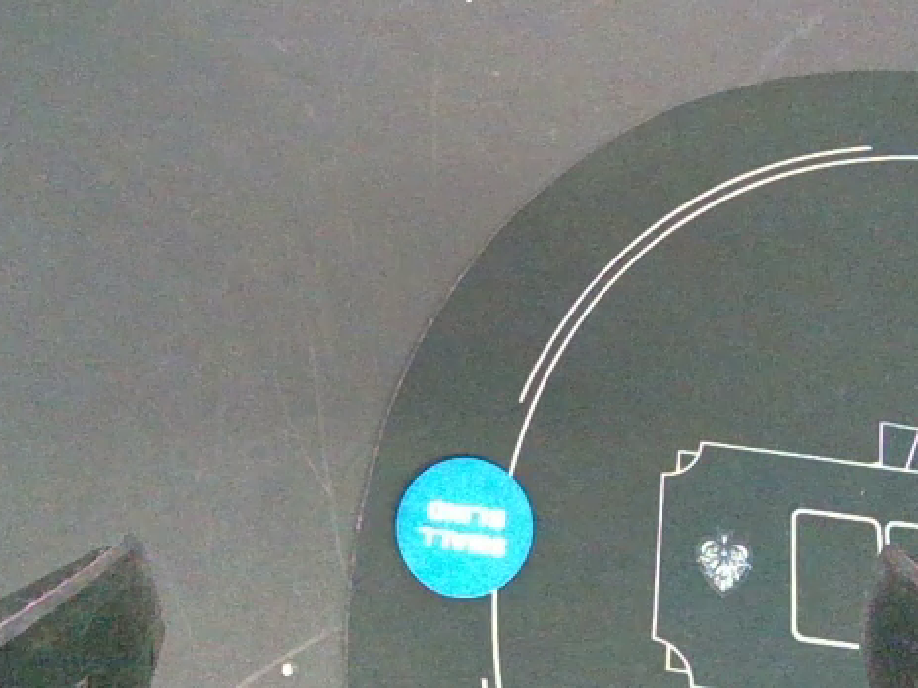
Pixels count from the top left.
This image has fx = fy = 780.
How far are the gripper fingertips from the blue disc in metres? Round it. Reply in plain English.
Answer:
0.18 metres away.
